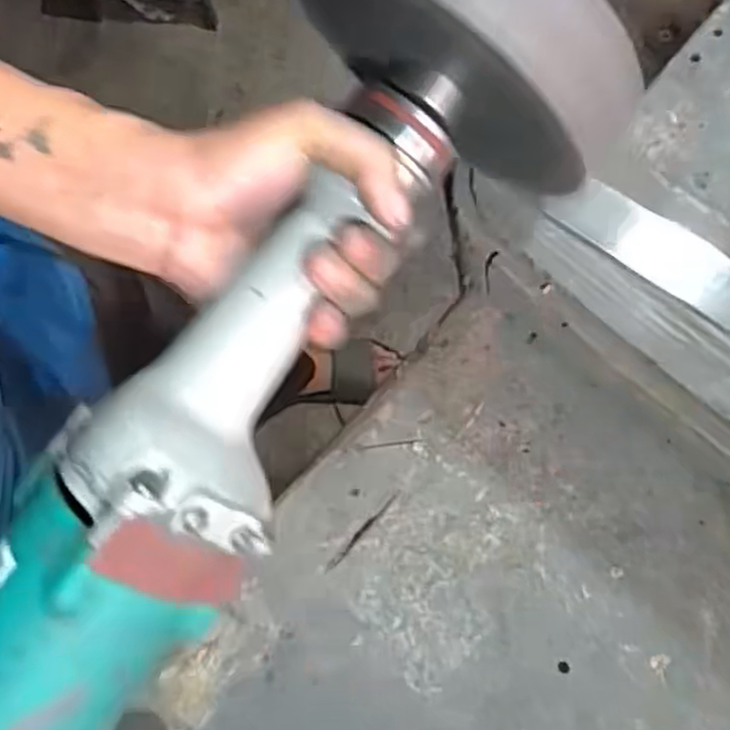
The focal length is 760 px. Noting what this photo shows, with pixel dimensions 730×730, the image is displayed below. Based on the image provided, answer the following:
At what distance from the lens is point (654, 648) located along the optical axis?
1.696 ft

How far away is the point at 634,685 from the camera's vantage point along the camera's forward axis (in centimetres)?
51.3

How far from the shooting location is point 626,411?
54.1cm

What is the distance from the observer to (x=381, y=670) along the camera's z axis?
53.0 cm

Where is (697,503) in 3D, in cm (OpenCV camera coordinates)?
(23.3, 9.7, 52.7)

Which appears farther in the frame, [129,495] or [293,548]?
[293,548]

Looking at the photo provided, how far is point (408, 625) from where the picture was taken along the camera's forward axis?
1.747 ft

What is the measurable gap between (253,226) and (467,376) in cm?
26.9

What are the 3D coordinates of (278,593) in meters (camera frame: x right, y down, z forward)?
(-0.059, 0.157, 0.544)

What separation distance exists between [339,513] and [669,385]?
0.250 metres

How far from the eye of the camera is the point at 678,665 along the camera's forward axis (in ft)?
1.687

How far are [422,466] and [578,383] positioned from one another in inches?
5.12

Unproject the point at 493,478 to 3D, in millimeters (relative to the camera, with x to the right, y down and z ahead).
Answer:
(92, 81, 547)

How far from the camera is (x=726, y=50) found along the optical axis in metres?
0.592

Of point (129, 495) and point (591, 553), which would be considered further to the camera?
point (591, 553)

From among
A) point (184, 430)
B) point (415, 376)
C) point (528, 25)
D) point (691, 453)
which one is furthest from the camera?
point (415, 376)

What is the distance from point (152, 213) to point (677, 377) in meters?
0.282

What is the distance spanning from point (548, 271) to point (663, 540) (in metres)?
0.227

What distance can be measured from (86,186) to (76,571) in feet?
0.492

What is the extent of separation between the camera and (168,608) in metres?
0.316

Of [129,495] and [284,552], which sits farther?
[284,552]

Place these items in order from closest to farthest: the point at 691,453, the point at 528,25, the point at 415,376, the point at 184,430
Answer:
the point at 528,25 → the point at 184,430 → the point at 691,453 → the point at 415,376

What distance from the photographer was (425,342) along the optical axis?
57.1 centimetres
